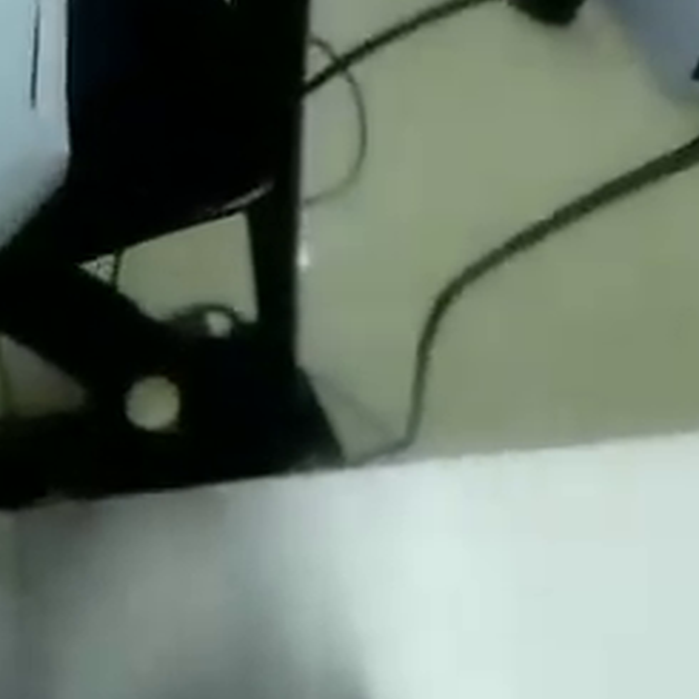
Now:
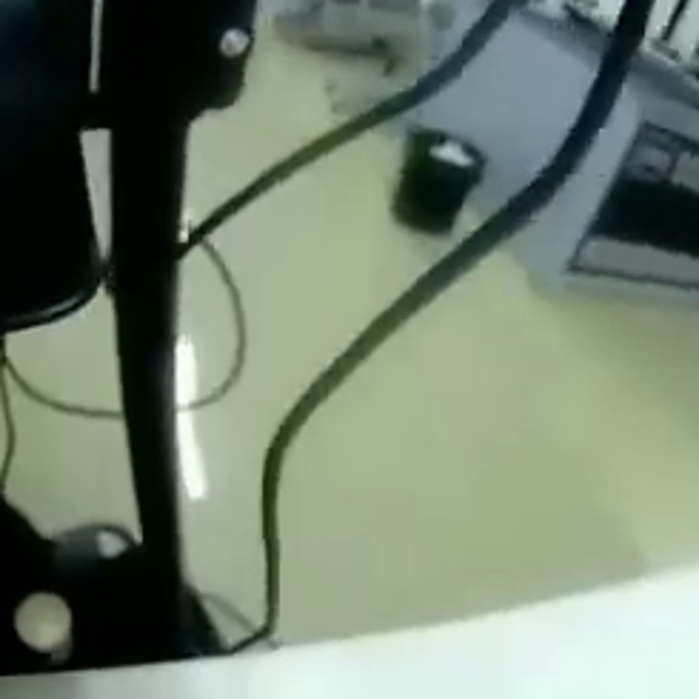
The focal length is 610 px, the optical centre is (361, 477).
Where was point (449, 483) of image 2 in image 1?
[561, 277]
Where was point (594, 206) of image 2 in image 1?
out of view
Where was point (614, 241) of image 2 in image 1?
out of view
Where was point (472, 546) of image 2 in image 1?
[579, 342]
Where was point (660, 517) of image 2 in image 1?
out of view
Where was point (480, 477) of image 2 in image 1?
[593, 275]
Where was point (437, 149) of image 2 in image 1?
out of view
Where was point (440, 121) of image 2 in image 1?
out of view
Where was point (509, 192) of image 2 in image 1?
out of view
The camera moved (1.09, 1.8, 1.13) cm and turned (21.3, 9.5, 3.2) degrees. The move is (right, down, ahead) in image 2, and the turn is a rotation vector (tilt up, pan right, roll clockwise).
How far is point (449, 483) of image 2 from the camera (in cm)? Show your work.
Same point in image 1: (561, 277)
Lens distortion: too large to triangulate
Depth ≈ 129.0 cm
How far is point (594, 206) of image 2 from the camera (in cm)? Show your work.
Same point in image 1: out of view, so can't triangulate
Depth ≈ 151.3 cm
